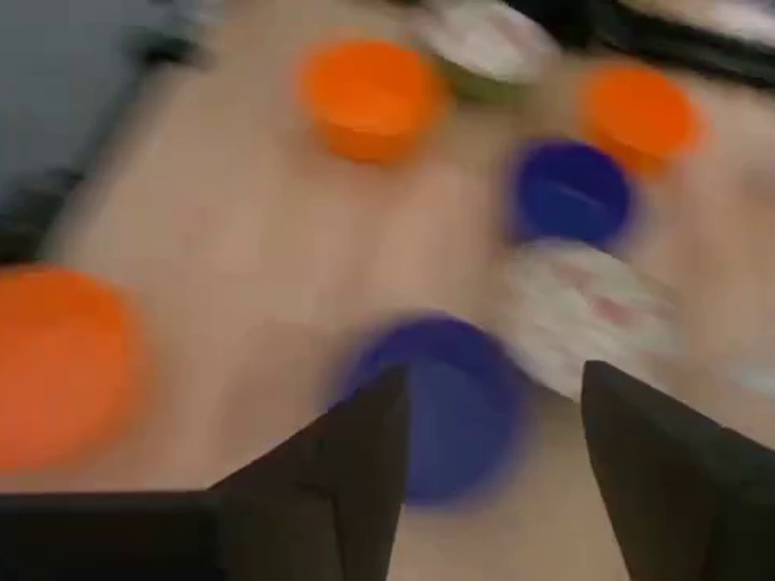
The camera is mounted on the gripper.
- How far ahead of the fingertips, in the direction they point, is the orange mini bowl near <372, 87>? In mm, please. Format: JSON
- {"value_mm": 420}
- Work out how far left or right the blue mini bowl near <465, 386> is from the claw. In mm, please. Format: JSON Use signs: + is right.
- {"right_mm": -3}
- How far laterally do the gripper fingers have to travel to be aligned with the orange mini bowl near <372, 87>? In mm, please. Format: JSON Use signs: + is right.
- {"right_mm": -86}
